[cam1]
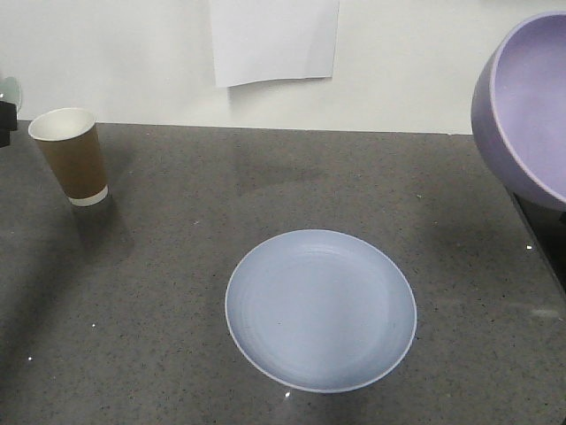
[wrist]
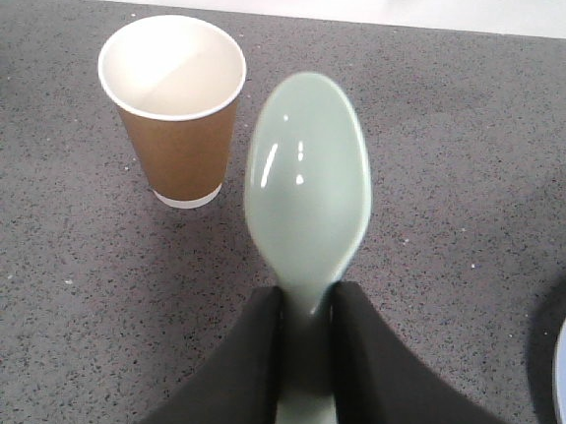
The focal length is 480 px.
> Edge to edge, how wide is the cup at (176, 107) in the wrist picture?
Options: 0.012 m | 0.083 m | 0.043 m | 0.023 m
0.083 m
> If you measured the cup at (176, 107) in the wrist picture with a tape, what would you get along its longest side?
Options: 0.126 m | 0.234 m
0.126 m
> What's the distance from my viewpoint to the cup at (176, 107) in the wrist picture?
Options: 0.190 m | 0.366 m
0.366 m
